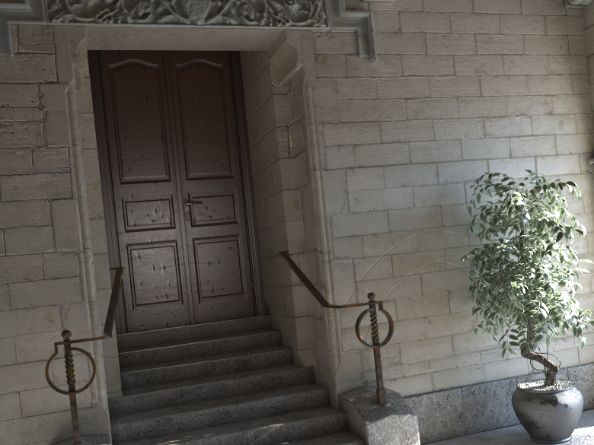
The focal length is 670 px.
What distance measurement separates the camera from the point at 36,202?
3522 millimetres

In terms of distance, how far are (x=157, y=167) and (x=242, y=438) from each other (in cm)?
214

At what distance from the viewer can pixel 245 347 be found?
4653 millimetres

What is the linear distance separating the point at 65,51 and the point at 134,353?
1937mm

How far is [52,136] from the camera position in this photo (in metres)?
3.57

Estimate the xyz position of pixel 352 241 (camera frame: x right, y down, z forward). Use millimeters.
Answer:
(329, 114, 4005)

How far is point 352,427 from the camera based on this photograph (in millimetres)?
3706

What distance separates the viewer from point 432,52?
14.0ft

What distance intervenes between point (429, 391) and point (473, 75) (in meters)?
2.02

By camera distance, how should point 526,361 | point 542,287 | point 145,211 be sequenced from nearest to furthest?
point 542,287 → point 526,361 → point 145,211

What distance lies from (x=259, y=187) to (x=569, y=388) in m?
2.46

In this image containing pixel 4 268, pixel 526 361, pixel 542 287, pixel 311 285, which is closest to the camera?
pixel 4 268

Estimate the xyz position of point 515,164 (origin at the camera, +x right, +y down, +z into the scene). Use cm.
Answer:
(143, -38, 437)

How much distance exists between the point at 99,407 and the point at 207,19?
2180 mm

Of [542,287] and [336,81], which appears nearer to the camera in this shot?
[542,287]

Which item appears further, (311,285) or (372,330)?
(311,285)

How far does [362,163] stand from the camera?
4.06 metres

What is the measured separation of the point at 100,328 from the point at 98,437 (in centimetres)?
70

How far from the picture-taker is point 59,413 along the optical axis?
3470 mm

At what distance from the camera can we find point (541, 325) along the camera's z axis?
3889 millimetres

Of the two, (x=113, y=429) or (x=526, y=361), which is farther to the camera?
(x=526, y=361)

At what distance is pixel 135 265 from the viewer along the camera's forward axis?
189 inches

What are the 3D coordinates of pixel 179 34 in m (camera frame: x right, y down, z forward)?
(-0.66, -1.06, 3.91)
